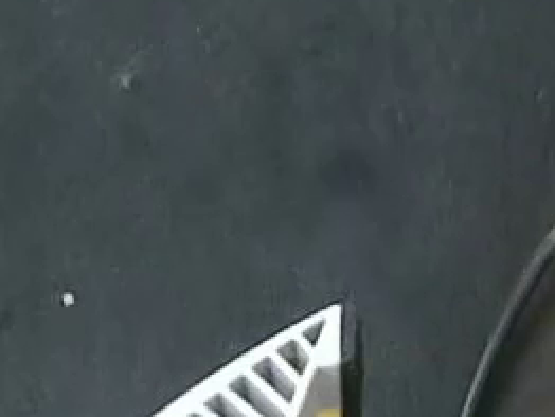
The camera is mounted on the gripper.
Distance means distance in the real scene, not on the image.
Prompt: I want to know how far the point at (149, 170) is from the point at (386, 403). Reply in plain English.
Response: From the point at (149, 170) to the point at (386, 403) it is 0.072 m.

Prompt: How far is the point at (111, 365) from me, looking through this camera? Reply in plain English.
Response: In this image, the depth of the point at (111, 365) is roughly 0.196 m.

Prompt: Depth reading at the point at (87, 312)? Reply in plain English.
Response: From where the picture was taken, the point at (87, 312) is about 0.202 m away.

